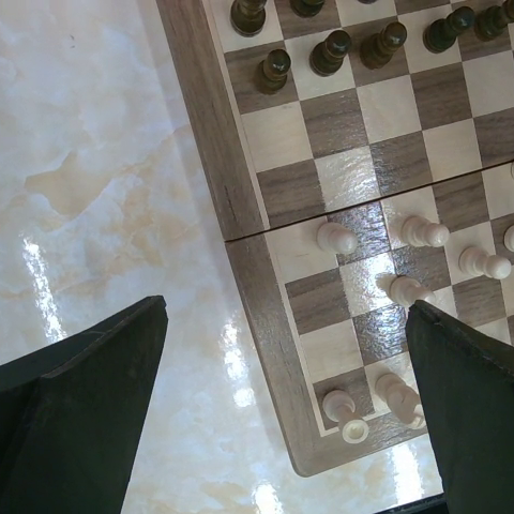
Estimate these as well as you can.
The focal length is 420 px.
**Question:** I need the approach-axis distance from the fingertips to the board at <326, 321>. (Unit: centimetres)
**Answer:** about 3.9 centimetres

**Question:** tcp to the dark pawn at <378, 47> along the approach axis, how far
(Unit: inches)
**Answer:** about 4.8 inches

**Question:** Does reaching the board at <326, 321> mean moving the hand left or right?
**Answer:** right

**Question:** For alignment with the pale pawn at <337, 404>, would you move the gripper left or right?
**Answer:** right

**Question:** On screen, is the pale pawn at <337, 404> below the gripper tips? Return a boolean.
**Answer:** true

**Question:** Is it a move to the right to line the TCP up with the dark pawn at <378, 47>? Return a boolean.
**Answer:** true

